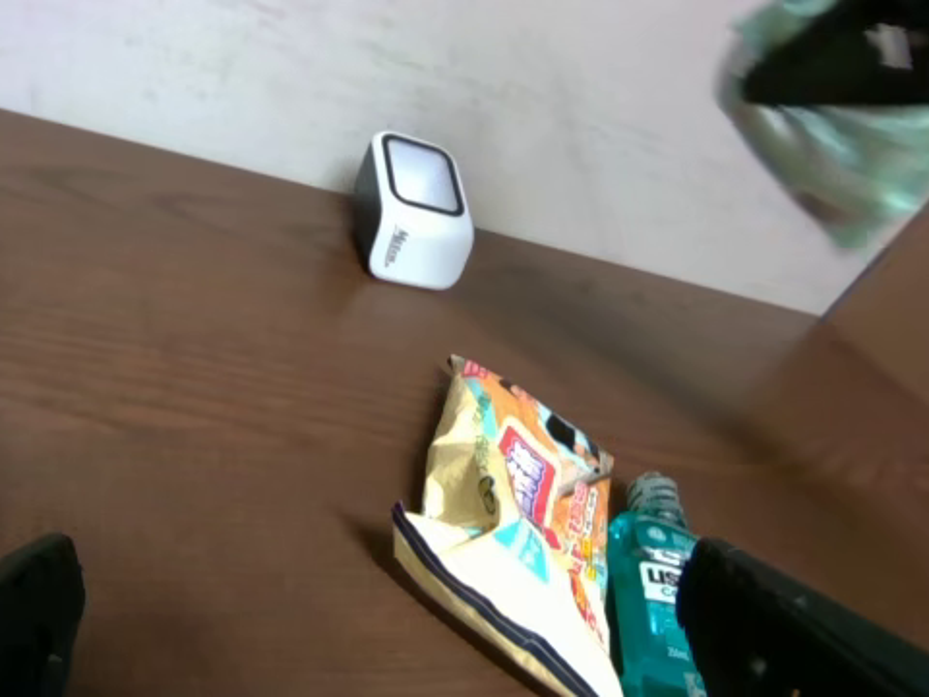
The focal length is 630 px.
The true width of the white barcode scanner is 4 inches.
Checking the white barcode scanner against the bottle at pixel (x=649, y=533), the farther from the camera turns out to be the white barcode scanner.
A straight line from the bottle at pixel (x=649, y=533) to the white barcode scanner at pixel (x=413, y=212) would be 12 inches long.
